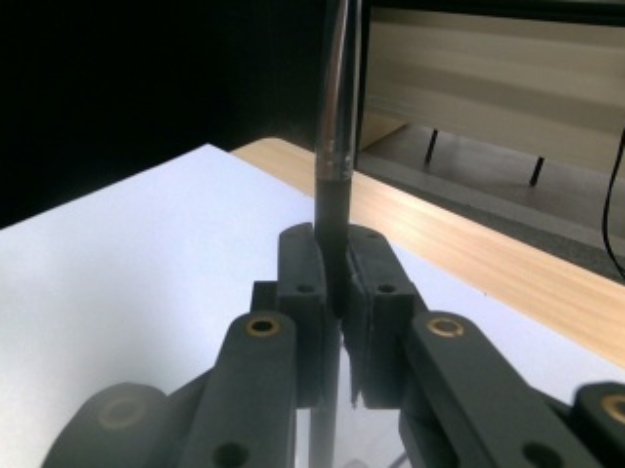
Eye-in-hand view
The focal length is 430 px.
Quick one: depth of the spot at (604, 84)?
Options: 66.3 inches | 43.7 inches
43.7 inches
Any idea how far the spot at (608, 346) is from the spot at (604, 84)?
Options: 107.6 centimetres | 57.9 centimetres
107.6 centimetres
